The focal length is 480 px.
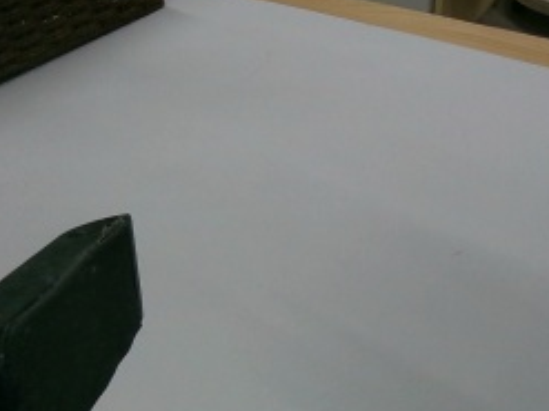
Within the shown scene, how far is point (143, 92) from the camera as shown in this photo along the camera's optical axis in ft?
1.344

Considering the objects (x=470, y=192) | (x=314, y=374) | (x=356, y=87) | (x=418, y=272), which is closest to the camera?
(x=314, y=374)

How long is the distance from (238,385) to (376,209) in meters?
0.127

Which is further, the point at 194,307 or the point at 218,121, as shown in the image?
the point at 218,121

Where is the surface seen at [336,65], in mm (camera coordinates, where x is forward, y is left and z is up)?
(409, -54, 120)

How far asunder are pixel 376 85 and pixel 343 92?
0.092 feet

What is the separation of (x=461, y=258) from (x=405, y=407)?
0.087m

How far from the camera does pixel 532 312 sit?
8.64 inches

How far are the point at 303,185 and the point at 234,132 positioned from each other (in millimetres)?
79

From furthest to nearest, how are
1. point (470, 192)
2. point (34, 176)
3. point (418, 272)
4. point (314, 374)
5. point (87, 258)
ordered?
point (34, 176) → point (470, 192) → point (418, 272) → point (314, 374) → point (87, 258)

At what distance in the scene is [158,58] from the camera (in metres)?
0.451

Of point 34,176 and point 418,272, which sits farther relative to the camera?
point 34,176

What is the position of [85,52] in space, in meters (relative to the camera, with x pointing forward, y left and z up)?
(0.476, 0.179, 0.147)

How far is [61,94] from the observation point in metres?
0.421

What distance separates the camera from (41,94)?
0.425 meters

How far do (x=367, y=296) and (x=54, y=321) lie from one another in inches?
7.29

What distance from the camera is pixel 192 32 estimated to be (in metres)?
0.486

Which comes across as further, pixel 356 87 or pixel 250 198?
pixel 356 87

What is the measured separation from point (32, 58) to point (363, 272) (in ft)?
1.220

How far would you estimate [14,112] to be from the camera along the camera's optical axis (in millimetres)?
409

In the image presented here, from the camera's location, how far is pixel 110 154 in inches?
13.82

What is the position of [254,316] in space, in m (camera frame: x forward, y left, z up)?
(0.239, 0.009, -0.054)

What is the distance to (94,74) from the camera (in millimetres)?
442
